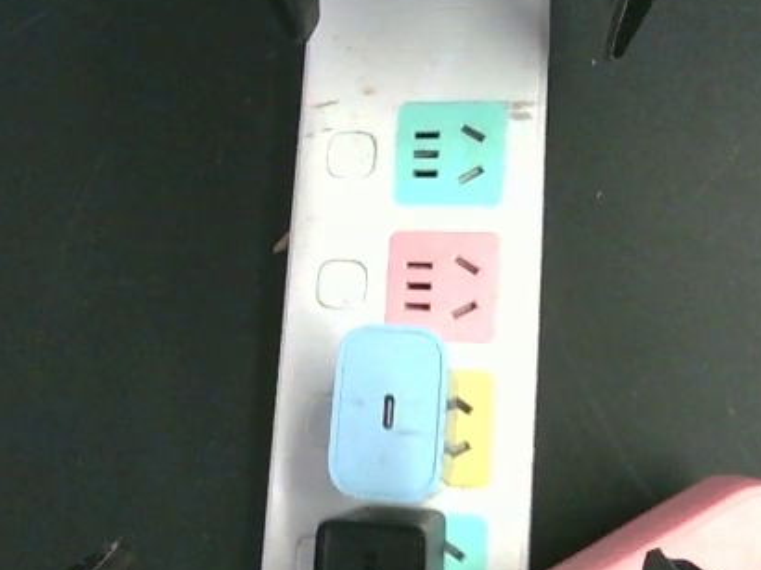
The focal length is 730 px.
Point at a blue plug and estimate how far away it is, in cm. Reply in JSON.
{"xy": [390, 375], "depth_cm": 17.7}
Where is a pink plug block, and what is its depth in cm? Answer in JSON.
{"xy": [444, 273], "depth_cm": 22.1}
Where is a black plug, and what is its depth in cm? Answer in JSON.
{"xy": [377, 556], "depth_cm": 16.5}
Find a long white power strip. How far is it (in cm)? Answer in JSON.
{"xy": [418, 190], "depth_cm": 22.6}
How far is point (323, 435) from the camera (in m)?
0.219
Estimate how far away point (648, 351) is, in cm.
23.5
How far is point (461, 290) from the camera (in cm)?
21.9
